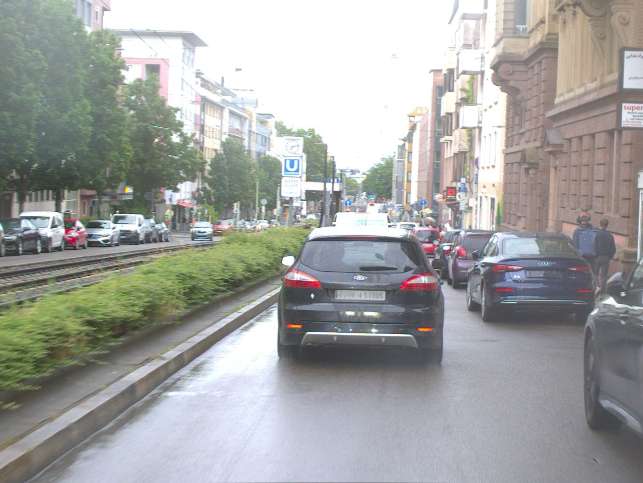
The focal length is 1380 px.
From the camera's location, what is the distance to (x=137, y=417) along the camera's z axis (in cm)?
1003

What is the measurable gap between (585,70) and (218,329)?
2598 cm

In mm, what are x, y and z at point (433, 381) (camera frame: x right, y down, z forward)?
(1122, 1387, 13758)

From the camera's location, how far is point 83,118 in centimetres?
6483

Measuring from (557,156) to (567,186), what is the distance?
3858 millimetres

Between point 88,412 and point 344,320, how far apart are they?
15.7 ft

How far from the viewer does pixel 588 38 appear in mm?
38986

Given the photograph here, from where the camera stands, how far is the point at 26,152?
59.0m

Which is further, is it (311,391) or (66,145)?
(66,145)

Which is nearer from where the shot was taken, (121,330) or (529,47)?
(121,330)

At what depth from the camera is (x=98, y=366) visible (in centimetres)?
1152

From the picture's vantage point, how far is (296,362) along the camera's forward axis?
13889 millimetres

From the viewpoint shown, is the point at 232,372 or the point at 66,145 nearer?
the point at 232,372

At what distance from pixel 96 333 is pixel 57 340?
222 centimetres

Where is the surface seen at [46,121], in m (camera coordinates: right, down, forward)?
(-11.95, -5.17, 59.86)

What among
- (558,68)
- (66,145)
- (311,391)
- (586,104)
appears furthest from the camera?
(66,145)

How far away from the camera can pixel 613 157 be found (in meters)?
33.9

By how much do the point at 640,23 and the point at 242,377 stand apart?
2010 centimetres

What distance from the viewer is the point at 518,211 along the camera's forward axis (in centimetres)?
5862

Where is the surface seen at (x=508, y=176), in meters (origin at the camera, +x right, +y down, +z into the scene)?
(8.67, -2.96, 63.65)

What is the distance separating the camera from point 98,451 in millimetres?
8478

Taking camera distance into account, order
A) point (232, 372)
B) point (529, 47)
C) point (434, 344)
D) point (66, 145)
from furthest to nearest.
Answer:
point (66, 145) → point (529, 47) → point (434, 344) → point (232, 372)

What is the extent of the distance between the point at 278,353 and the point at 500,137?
184ft
